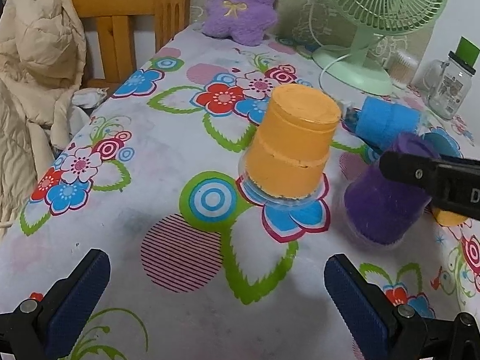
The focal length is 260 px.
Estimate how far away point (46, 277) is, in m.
0.15
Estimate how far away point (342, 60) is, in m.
0.40
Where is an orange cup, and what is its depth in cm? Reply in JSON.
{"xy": [288, 152], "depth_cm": 17.6}
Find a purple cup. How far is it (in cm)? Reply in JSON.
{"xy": [381, 207], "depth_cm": 16.1}
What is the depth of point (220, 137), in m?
0.26
